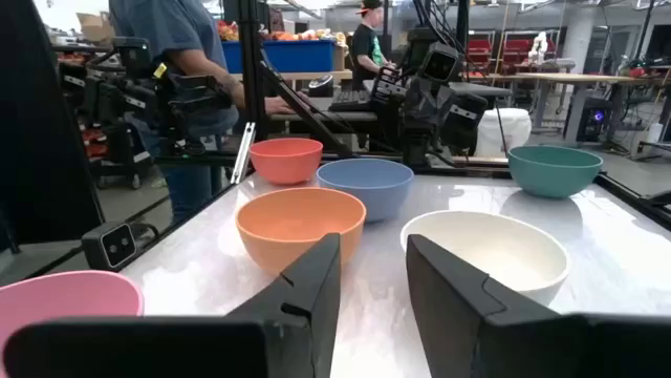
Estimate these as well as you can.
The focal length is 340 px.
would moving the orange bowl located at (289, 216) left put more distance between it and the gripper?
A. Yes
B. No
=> A
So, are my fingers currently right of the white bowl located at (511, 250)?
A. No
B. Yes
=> A
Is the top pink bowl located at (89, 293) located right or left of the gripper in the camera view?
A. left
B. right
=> A
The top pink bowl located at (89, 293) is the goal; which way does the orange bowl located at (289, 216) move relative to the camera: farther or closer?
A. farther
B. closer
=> B
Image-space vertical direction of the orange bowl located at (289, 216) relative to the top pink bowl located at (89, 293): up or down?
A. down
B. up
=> B
